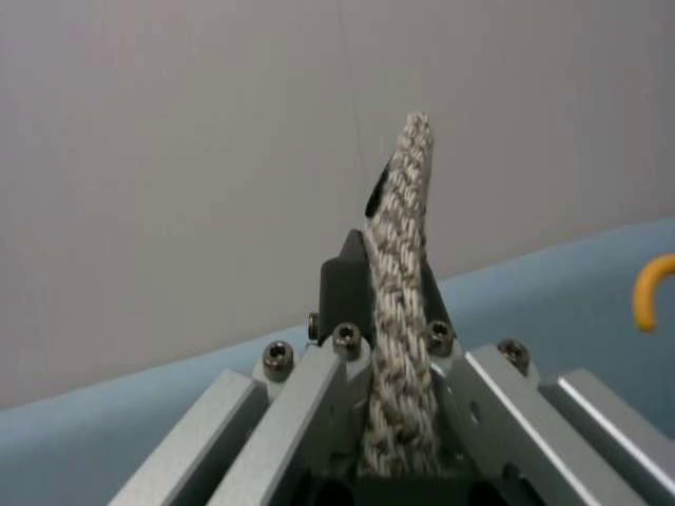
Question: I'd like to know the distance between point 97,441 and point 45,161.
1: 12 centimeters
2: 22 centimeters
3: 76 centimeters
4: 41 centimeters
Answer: 4

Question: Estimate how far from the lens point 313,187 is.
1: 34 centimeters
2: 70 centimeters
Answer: 2

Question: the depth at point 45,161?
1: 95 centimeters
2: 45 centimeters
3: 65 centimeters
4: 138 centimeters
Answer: 3

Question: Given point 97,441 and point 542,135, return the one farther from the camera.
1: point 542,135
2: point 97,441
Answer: 1

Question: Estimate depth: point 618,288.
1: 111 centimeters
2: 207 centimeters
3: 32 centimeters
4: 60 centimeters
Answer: 4

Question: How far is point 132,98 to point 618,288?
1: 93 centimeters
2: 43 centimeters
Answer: 1

